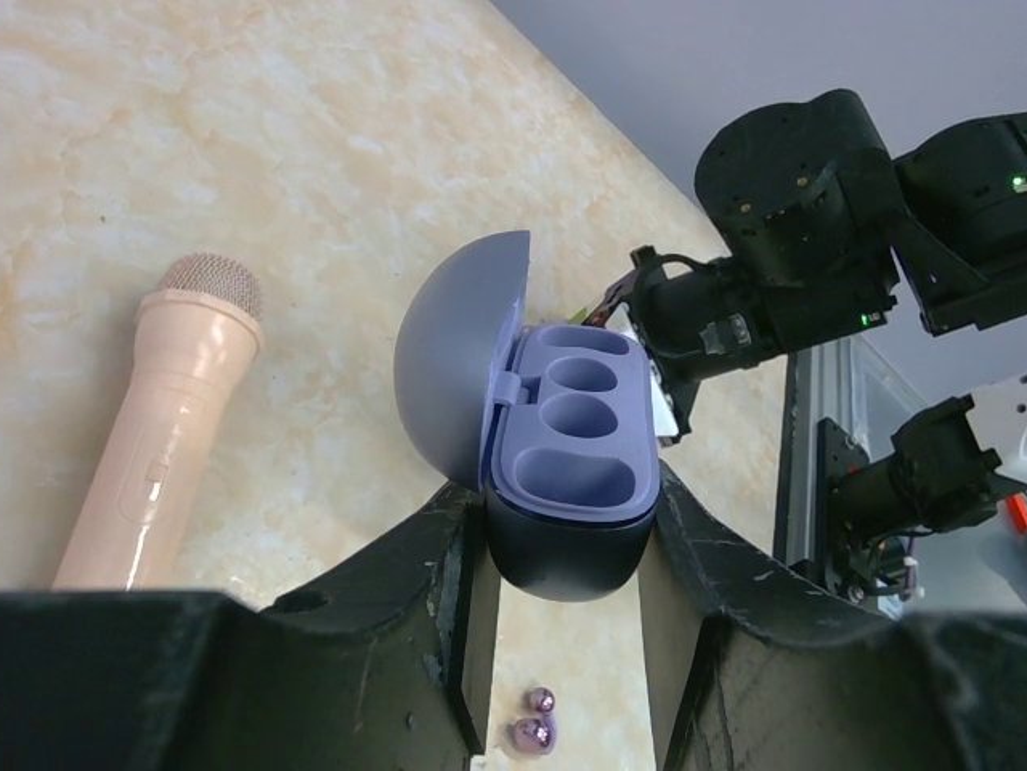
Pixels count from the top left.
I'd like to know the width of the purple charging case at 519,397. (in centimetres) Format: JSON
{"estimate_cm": 6.1}

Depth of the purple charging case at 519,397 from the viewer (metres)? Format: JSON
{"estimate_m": 0.123}

